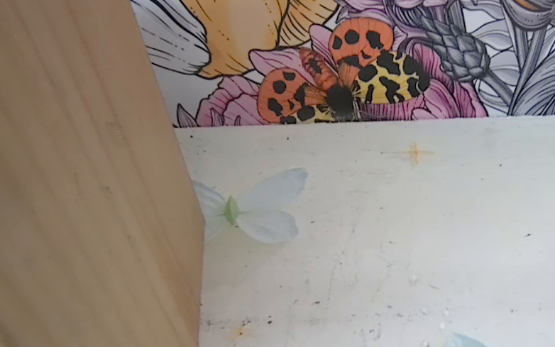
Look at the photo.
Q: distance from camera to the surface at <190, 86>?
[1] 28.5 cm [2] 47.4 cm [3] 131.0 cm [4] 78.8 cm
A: [2]
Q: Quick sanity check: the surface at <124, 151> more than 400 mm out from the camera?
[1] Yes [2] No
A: [2]
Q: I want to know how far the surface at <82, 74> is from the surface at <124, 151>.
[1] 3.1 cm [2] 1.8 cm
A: [1]
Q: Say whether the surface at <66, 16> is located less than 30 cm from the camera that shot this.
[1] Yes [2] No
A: [1]
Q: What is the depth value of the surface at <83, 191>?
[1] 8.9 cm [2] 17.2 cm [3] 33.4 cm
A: [2]
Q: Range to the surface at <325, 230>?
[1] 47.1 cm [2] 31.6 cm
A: [2]
